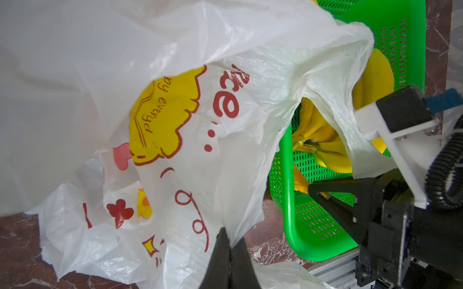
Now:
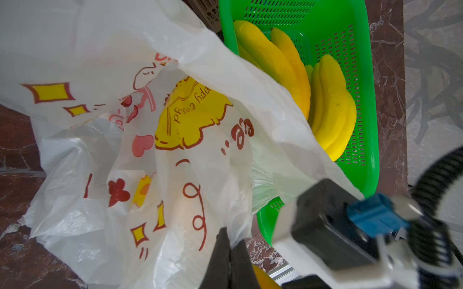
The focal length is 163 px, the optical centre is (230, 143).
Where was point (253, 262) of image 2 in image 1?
[265, 267]
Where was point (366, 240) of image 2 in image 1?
moved
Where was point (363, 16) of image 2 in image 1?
[420, 10]
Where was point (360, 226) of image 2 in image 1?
moved
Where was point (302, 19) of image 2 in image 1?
[346, 11]
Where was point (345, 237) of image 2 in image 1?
moved
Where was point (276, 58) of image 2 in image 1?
hidden
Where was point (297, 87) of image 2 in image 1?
hidden
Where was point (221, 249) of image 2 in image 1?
on the gripper
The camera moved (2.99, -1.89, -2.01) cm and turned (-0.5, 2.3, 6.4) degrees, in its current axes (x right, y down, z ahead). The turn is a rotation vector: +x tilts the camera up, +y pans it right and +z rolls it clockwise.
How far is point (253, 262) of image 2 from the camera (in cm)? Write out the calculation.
Same point in image 1: (265, 267)
Lens distortion: small, but non-square pixels can throw off triangulation
Depth ≈ 33.1 cm
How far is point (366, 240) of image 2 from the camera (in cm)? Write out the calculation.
Same point in image 1: it moved, so can't triangulate
Depth ≈ 7.4 cm
